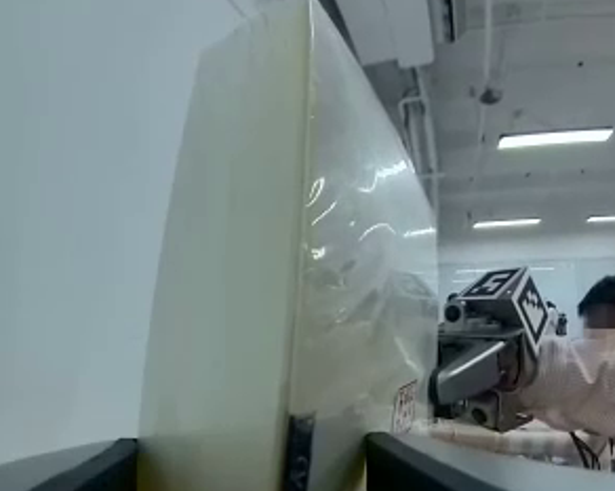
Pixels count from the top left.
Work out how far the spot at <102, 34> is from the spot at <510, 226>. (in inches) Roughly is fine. 288 inches
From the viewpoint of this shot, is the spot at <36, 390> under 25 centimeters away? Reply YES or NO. NO
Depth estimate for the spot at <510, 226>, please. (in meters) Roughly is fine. 6.20 meters
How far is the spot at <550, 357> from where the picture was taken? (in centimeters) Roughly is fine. 27 centimeters
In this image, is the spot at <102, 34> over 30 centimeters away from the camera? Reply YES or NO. YES
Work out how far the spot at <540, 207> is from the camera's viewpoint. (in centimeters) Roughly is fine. 554 centimeters
